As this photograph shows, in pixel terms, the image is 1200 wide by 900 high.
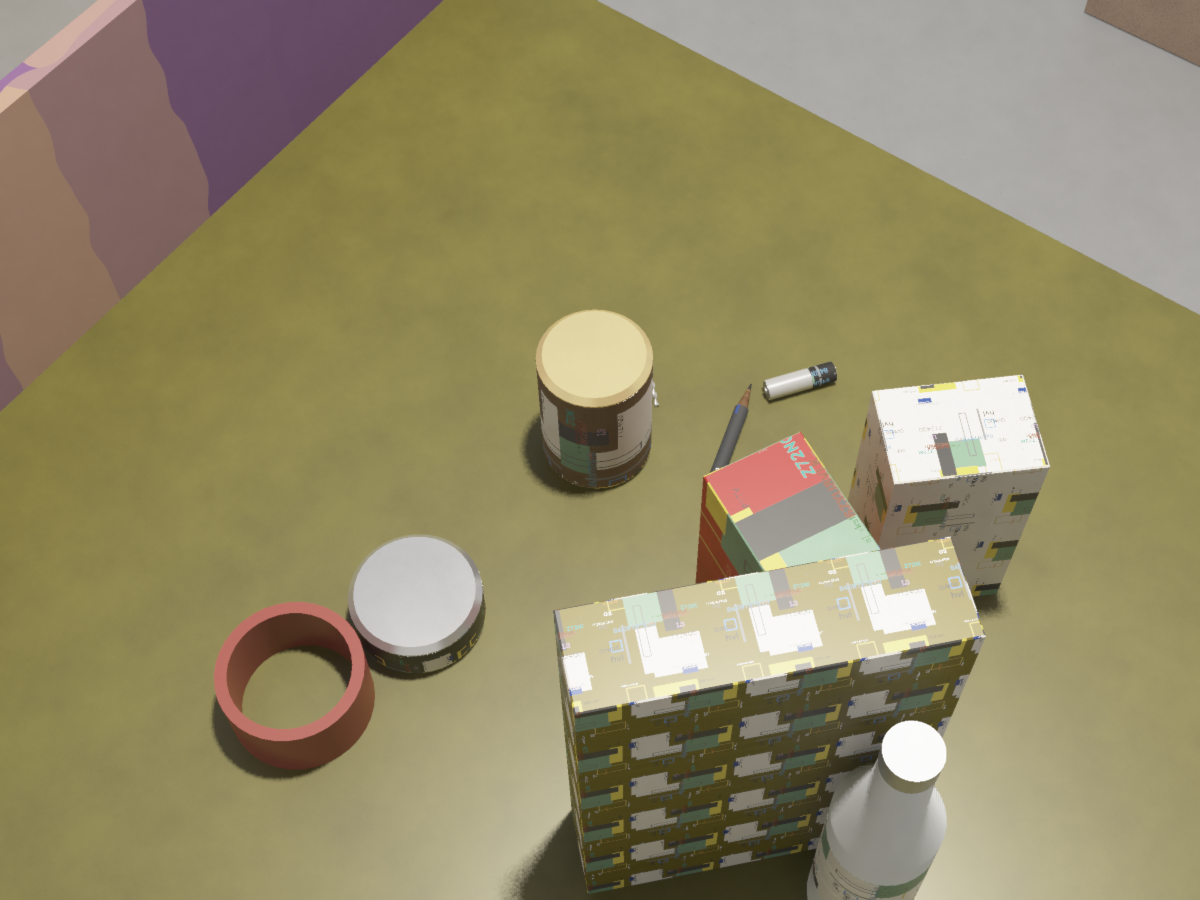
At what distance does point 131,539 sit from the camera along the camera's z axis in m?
1.122

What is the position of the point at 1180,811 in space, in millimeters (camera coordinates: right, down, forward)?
(349, 218, 1015)

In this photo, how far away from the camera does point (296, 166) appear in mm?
1286

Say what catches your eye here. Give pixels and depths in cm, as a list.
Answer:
- can [595,397]: 104.3 cm

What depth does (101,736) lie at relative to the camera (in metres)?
1.051

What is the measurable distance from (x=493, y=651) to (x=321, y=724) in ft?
0.418

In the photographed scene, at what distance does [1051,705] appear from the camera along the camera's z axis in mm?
1051

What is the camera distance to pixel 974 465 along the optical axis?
0.952m

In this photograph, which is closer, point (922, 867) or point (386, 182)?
point (922, 867)

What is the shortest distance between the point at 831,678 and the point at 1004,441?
0.804 ft

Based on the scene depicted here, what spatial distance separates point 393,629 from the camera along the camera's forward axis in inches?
41.22

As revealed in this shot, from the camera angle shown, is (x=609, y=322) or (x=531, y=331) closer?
(x=609, y=322)

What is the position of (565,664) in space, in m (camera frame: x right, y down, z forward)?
(-0.016, 0.098, 0.768)

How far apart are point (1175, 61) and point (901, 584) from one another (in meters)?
1.714

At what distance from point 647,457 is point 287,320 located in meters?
0.284

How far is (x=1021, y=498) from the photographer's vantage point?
38.59 inches

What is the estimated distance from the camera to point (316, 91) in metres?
1.292

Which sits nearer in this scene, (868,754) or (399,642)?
(868,754)
